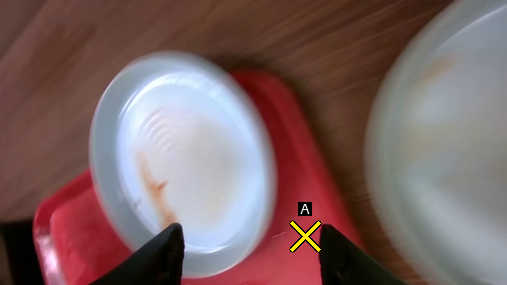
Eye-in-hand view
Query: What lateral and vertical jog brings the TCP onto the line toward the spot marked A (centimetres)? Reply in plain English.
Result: Adjust 4.0 cm right and 7.3 cm down.
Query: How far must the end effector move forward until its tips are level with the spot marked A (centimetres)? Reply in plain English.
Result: 7.3 cm along the approach axis.
